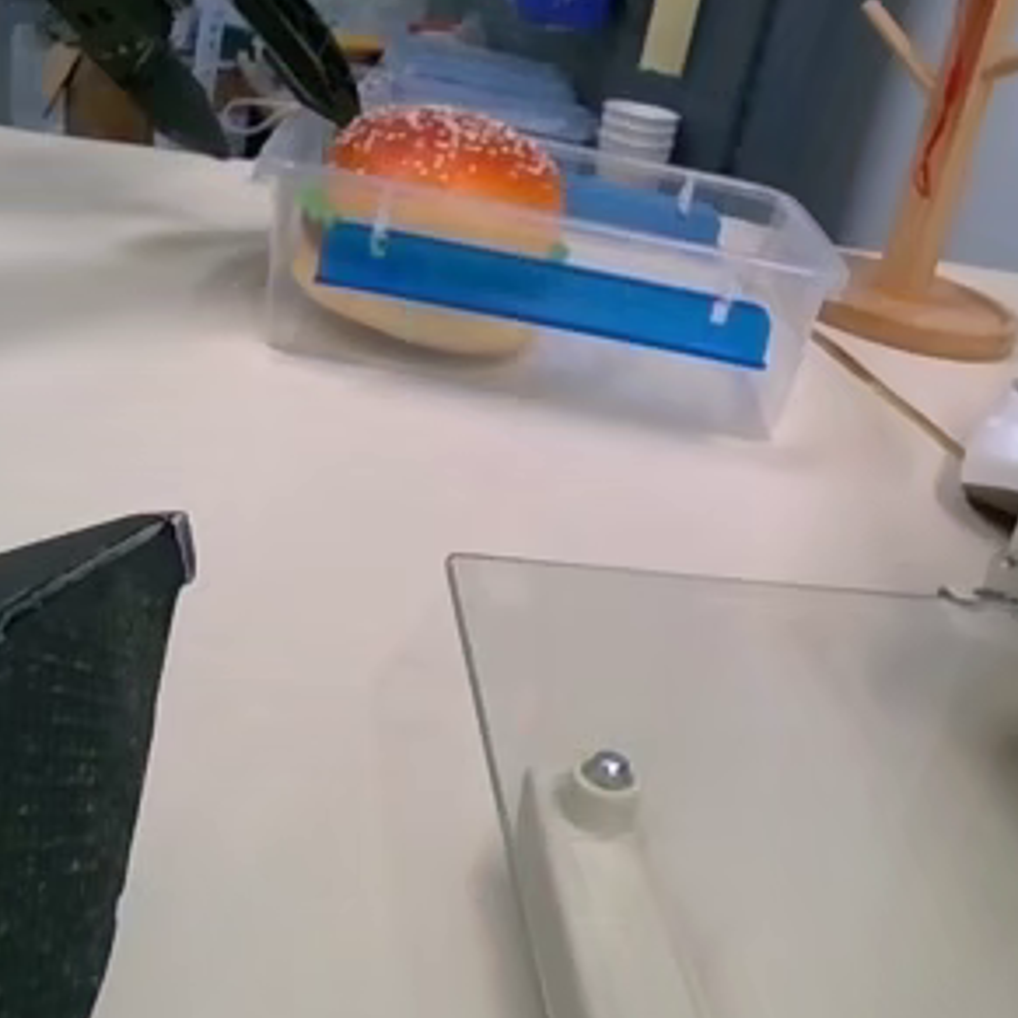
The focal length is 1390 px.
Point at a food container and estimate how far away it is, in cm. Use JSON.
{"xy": [673, 295], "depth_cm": 46.5}
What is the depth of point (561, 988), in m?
0.215
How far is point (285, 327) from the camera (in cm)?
46.9
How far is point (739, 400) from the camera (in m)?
0.497
